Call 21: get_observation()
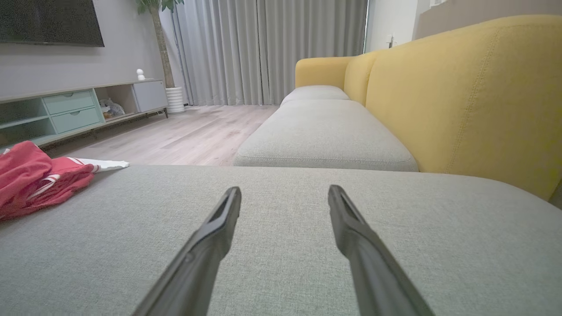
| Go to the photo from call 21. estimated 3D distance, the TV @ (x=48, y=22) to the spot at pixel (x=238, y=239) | 2.753 m. |
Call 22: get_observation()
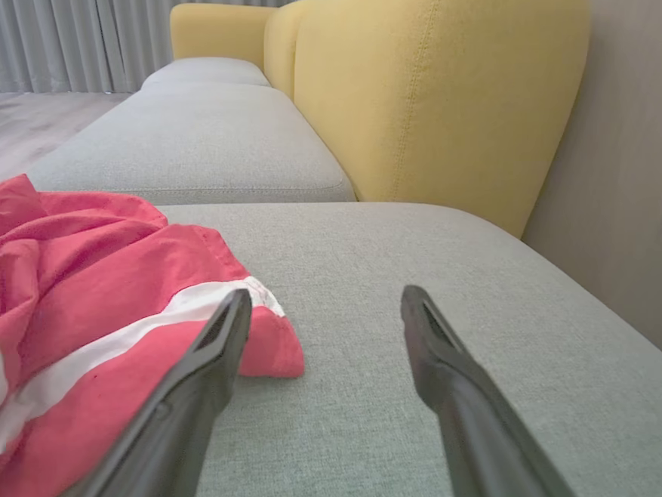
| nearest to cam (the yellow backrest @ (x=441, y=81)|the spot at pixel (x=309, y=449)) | The spot at pixel (x=309, y=449). |
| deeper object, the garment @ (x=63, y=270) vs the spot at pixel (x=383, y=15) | The spot at pixel (x=383, y=15). |
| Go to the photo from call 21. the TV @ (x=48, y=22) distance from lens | 1.681 m. |
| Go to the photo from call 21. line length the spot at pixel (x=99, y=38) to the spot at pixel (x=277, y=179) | 2.927 m. |
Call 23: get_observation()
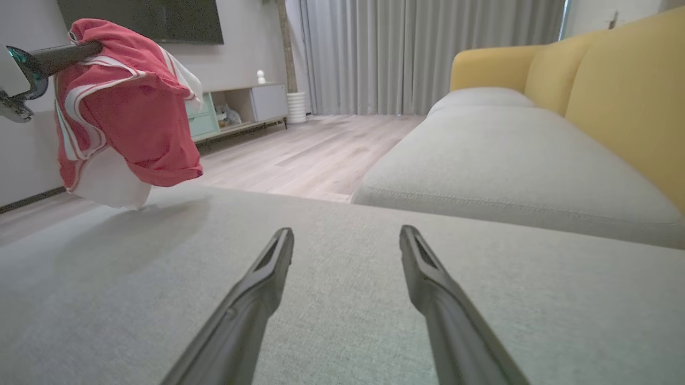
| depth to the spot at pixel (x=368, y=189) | 0.545 m. |
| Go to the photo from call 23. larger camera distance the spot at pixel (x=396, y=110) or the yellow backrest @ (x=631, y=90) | The spot at pixel (x=396, y=110). |
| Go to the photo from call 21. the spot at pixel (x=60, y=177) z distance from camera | 0.359 m. |
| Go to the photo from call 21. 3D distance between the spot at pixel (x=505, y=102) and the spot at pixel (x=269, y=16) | 3.499 m. |
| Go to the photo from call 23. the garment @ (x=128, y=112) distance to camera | 0.300 m. |
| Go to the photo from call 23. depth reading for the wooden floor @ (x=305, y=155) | 1.978 m. |
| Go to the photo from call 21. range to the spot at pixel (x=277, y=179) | 0.404 m. |
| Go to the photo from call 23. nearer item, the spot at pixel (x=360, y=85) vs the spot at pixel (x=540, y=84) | The spot at pixel (x=540, y=84). |
